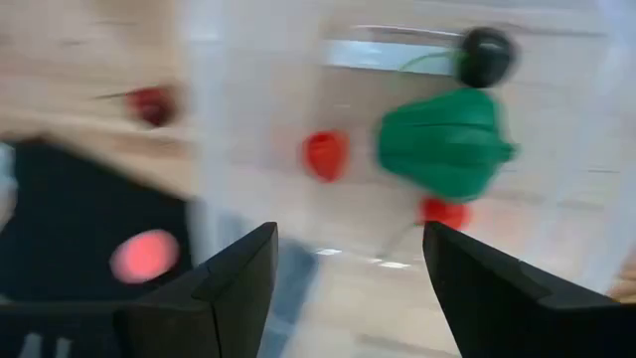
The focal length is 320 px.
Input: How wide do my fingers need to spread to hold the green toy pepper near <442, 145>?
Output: 0.047 m
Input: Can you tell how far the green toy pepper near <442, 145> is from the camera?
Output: 0.127 m
